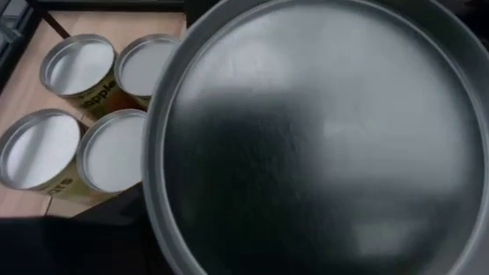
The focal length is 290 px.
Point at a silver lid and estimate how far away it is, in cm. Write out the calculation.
Pixel: (109, 152)
Opposite edges: (107, 191), (113, 113)
Size in pixels = sqrt((113 - 107)**2 + (191 - 113)**2) = 78 px
Physical size ~ 6.3 cm
Distance = focal length * physical size / size in pixels = 290 * 6.3 / 78 = 23.4 cm
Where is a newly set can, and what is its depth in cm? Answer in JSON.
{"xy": [142, 59], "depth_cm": 25.6}
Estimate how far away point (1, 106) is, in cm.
40.6
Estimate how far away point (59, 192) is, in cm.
22.3
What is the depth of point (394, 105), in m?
0.073
